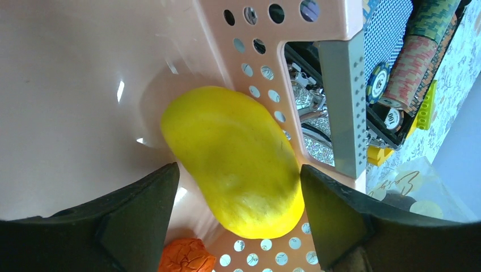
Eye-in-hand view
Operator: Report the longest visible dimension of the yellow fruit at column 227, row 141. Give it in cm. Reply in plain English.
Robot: My estimate is 9.7 centimeters.
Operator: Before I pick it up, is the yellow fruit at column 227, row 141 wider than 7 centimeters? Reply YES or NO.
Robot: NO.
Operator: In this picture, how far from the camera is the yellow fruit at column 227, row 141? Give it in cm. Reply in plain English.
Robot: 11.8 centimeters or so.
